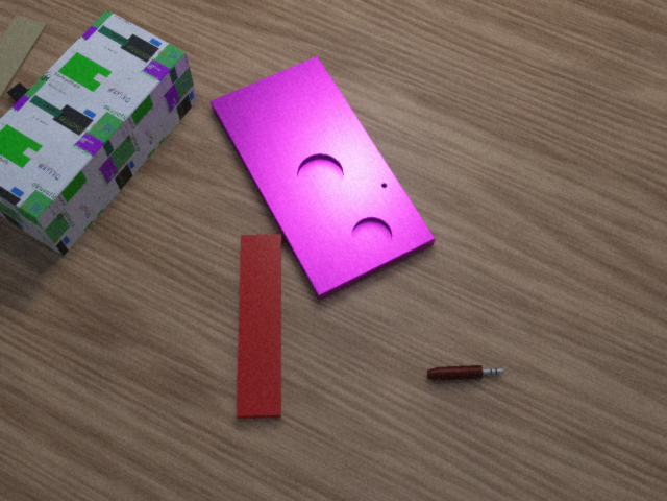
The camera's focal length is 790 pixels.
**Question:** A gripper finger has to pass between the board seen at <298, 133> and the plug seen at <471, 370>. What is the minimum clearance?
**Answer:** 76 mm

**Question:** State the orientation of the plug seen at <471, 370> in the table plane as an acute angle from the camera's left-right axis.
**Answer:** 3°

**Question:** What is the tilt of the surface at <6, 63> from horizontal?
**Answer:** 0°

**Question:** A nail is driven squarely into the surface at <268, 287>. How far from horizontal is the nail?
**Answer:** 90°

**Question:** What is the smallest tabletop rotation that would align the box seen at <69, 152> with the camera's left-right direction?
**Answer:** 57°

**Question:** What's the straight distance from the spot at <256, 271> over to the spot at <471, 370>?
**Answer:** 155 mm

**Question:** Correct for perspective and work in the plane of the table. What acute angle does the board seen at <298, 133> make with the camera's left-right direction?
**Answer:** 62°

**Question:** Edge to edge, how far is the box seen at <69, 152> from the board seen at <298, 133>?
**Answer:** 13 mm

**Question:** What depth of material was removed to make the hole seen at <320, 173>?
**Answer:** 8 mm

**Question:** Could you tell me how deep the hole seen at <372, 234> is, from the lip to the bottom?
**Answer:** 7 mm

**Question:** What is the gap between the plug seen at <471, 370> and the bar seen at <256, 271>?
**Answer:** 94 mm

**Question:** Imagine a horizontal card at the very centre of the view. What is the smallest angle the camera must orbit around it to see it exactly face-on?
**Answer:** 25°

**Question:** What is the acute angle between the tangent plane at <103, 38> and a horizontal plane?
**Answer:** 0°

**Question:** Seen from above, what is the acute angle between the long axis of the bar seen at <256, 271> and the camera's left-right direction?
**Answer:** 88°

